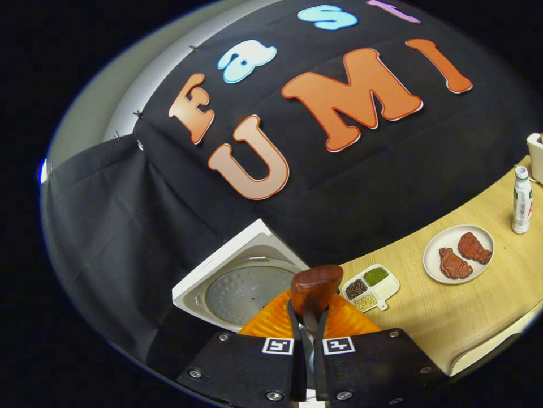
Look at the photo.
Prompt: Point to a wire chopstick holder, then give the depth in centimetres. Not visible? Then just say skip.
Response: skip

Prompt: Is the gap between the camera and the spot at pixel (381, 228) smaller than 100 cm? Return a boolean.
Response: true

